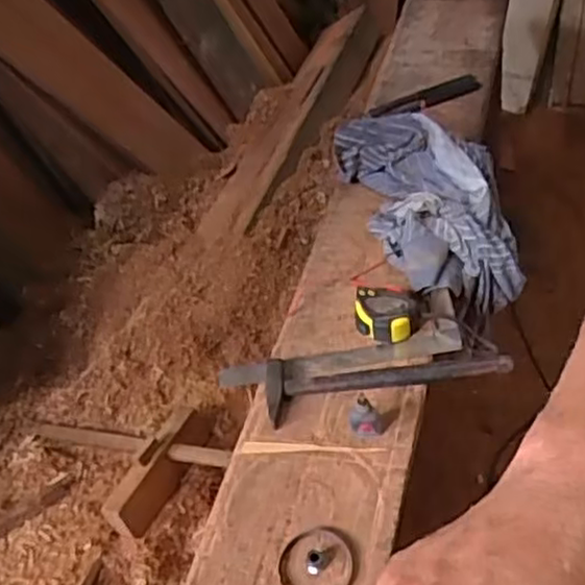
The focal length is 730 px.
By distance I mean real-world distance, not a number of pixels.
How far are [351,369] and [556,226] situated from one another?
136.8 centimetres

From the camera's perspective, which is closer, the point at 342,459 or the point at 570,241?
the point at 342,459

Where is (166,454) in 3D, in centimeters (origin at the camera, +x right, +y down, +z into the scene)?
(-16.3, 21.6, 98.7)

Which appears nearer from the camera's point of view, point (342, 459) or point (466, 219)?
point (342, 459)

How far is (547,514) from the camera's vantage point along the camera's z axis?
0.241 m

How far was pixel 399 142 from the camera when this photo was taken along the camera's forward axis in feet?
3.599

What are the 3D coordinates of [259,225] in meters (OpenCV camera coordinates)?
(-0.055, -0.120, 1.343)

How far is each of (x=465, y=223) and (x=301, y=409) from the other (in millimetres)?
336

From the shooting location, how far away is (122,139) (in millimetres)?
1493

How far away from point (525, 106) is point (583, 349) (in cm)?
231.2

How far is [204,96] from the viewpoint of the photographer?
1.599 metres

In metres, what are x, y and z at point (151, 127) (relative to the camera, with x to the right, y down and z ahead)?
(-0.276, -0.331, 1.527)

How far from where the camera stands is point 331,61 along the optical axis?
5.743ft

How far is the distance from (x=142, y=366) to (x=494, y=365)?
555mm

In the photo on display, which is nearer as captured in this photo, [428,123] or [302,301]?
[302,301]

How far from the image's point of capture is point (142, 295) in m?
1.276

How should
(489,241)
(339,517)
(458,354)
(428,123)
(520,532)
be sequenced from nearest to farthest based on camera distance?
1. (520,532)
2. (339,517)
3. (458,354)
4. (489,241)
5. (428,123)

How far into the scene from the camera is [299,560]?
0.733m

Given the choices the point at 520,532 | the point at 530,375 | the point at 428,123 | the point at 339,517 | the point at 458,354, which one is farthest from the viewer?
the point at 530,375

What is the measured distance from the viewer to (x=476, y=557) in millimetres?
233

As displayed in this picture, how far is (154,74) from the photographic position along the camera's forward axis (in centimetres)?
153.6

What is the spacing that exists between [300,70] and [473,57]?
0.576 metres

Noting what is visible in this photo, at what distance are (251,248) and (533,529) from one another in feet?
3.539
